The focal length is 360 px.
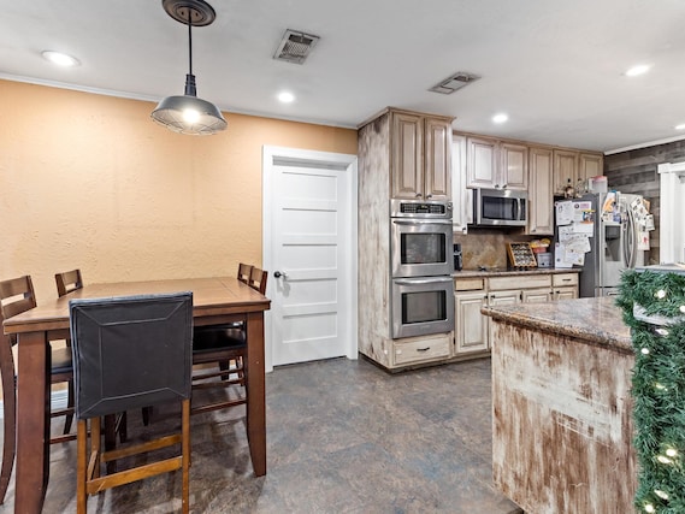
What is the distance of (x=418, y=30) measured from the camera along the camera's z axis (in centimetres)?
208

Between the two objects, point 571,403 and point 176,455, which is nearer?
point 571,403

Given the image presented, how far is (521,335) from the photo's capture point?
1498 millimetres

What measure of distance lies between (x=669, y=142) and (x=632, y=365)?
454cm

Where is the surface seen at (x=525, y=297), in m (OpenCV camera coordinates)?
(1.98, 0.44, 3.87)

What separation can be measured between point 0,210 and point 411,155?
10.7 feet

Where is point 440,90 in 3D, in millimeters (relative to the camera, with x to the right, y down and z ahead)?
(789, -1341, 2906)

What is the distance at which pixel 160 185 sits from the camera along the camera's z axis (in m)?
3.09

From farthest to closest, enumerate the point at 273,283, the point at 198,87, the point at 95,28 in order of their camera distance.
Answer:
the point at 273,283 > the point at 198,87 > the point at 95,28

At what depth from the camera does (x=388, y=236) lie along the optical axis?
332 cm

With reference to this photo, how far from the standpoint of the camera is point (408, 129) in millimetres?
3348

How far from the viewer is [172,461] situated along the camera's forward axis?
162cm

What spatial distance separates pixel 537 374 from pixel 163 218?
2.96 metres

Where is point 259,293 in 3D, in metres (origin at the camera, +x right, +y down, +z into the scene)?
(-0.51, 0.22, 2.23)

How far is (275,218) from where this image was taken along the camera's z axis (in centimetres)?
354

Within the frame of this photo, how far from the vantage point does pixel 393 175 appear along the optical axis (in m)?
3.30

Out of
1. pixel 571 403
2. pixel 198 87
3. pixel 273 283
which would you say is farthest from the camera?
pixel 273 283

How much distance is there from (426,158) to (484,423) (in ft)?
7.57

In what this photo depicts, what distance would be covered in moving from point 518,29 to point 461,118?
1505 millimetres

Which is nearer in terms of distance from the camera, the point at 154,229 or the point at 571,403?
the point at 571,403

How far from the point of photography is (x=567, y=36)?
6.99ft

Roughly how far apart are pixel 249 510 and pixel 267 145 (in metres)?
2.87

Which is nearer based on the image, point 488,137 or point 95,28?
point 95,28
